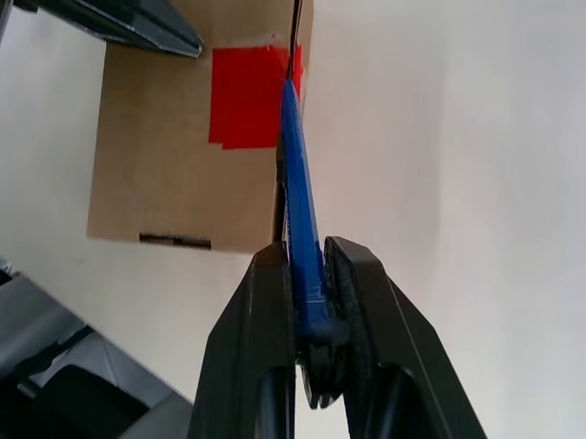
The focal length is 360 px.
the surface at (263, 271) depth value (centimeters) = 7
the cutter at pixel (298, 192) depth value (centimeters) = 10
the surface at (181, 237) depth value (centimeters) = 16
